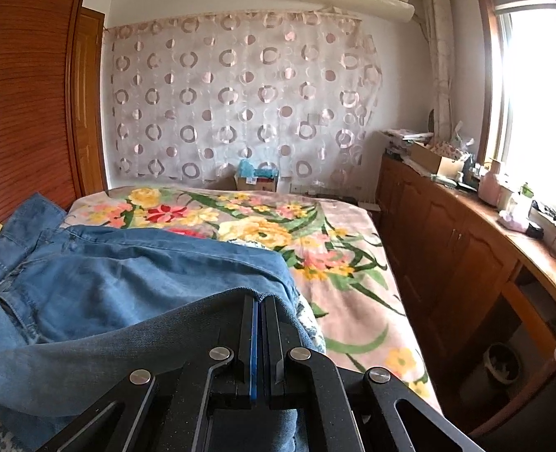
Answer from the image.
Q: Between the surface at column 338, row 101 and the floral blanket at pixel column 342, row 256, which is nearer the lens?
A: The floral blanket at pixel column 342, row 256, by the look of it.
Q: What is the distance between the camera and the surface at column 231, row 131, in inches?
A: Approximately 76.0in.
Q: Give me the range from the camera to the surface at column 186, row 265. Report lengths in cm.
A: 31.6cm.
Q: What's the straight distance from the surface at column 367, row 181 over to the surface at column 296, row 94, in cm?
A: I'd say 89.6cm.
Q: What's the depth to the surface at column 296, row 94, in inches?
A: About 70.7in from the camera.
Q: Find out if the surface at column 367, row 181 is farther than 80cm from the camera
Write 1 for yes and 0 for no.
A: 1
